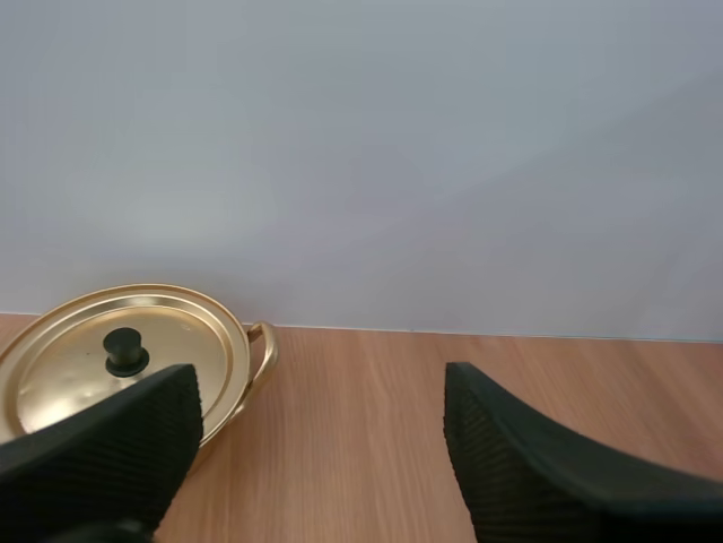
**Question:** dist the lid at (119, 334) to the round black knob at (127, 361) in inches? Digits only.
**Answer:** 0.8

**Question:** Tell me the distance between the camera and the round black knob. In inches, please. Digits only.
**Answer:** 12.2

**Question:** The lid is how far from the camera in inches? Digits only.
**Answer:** 12.1

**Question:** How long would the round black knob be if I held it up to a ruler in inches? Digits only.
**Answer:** 1.3

